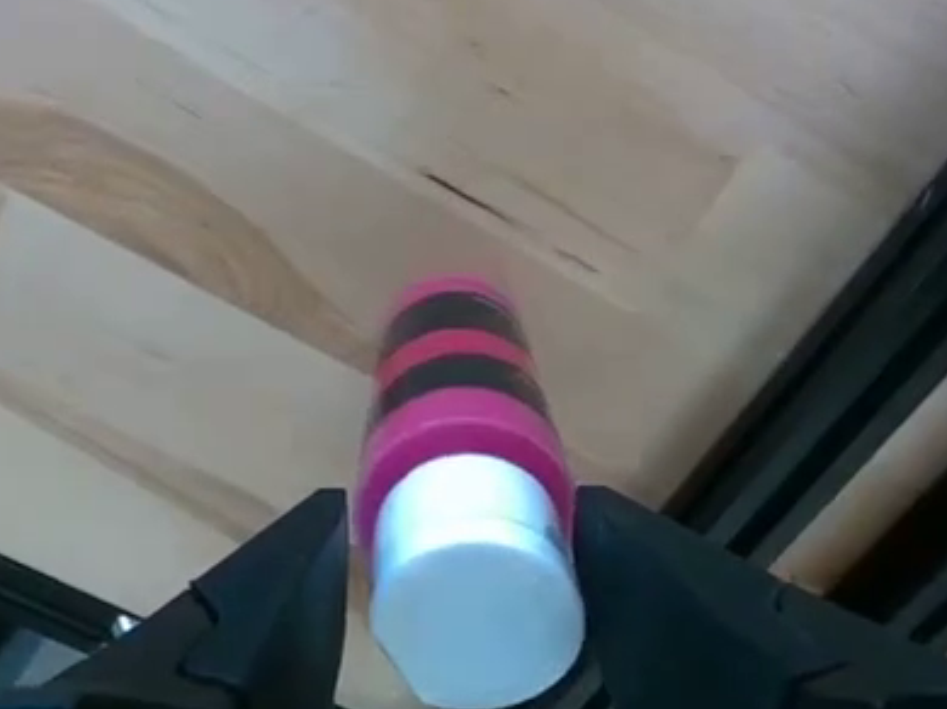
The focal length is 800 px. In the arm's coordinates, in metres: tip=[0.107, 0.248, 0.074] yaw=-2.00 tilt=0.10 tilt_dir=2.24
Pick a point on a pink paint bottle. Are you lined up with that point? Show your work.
Pink paint bottle: pixel (457, 399)
Going straight down, the gripper lands at: (478, 527)
Error right in the picture ≈ -0.004 m
Error up in the picture ≈ 0.015 m
Picture right, in the arm's axes = (cos(yaw), sin(yaw)) = (cos(-2.00), sin(-2.00)) = (-0.416, -0.909)
Picture up, in the arm's axes = (-sin(yaw), cos(yaw)) = (0.909, -0.416)
Move = error right × picture right + error up × picture up = -0.004 × (-0.416, -0.909) + 0.015 × (0.909, -0.416) = (0.015, -0.003) m
Goal = tip + move = (0.107, 0.248) + (0.015, -0.003) = (0.122, 0.245) m
Distance to move = √(0.015² + (-0.003)²) = 0.015 m
Lined up (within 0.02 m)? 0.015 < 0.02, so yes
